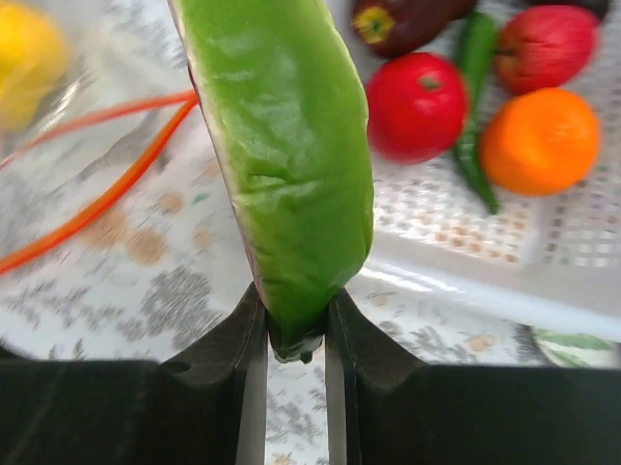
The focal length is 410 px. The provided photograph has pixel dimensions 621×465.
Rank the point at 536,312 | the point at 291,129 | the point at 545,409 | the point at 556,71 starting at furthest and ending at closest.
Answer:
the point at 556,71, the point at 536,312, the point at 291,129, the point at 545,409

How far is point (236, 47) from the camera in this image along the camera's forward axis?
8.7 centimetres

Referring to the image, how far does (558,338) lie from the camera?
0.334 metres

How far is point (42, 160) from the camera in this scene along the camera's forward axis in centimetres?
31.8

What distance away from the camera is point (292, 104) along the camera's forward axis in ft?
0.305

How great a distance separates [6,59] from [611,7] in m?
0.455

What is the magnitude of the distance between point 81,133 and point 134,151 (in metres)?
0.045

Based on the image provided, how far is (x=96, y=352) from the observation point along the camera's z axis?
0.307 metres

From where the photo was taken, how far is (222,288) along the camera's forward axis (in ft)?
1.050

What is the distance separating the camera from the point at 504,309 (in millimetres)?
235

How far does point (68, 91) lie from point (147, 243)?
141mm

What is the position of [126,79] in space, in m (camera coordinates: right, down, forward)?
(-0.151, -0.125, 0.331)

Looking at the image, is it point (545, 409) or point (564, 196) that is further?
point (564, 196)

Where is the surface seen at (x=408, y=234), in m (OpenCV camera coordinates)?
(0.080, 0.001, 0.334)

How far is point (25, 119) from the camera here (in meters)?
0.313

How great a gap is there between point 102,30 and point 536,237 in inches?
15.72

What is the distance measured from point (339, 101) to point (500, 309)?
7.37 inches

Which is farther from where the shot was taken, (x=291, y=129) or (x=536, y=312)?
(x=536, y=312)

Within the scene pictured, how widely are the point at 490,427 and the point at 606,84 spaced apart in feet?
1.320

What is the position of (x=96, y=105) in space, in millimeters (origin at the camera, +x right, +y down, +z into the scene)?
(-174, -103, 327)

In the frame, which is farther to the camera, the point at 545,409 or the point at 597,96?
the point at 597,96

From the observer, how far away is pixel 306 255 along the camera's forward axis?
0.352 ft

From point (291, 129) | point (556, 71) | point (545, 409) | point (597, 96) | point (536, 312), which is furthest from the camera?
point (597, 96)
